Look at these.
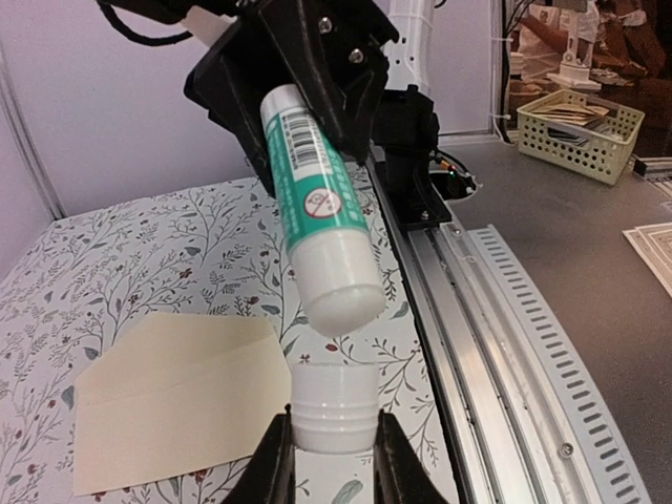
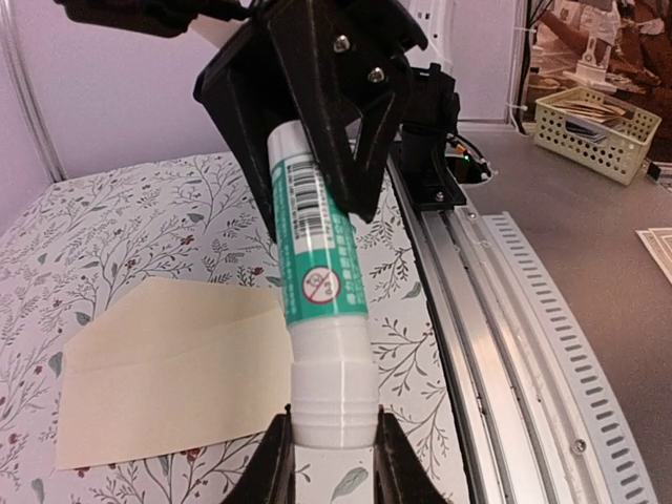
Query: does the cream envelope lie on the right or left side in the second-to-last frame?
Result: left
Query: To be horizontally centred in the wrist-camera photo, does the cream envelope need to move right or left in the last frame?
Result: right
